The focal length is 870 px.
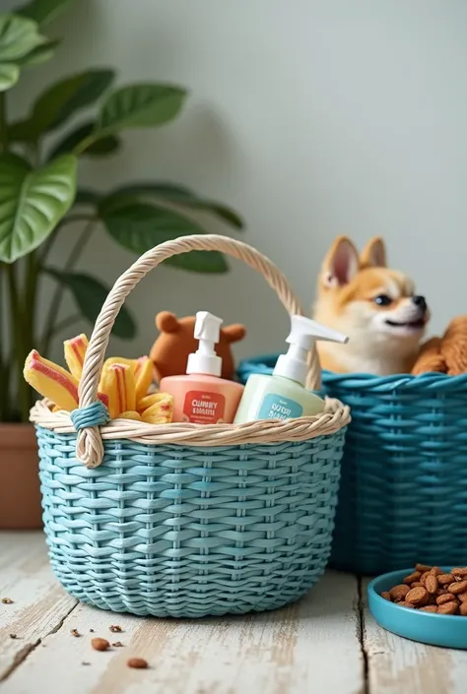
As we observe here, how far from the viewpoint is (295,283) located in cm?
154

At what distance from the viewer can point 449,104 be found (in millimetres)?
1478

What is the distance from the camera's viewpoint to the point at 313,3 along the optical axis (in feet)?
4.94

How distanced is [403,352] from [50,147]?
831 mm

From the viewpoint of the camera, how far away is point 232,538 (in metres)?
0.91

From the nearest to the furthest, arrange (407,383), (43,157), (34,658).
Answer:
(34,658)
(407,383)
(43,157)

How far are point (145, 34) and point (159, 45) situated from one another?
0.11ft

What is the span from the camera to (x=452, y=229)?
149cm

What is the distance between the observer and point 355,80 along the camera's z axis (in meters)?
1.51

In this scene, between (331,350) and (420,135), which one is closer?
(331,350)

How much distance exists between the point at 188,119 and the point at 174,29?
16 centimetres

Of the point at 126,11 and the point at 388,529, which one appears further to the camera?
the point at 126,11

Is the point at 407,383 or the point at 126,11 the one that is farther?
the point at 126,11

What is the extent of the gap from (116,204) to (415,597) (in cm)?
84

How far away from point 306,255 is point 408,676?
2.82ft

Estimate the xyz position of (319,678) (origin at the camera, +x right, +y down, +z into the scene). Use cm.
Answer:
(8, 31, 81)

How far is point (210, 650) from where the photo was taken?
871 mm

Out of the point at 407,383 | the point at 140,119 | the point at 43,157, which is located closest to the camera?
the point at 407,383

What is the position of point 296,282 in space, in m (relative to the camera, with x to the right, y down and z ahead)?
(0.11, -0.12, 1.54)

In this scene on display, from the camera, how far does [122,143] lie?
158cm

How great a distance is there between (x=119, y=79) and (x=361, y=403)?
83 cm

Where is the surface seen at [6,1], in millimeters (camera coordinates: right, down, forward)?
(-419, -638, 1599)

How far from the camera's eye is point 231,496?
0.91m
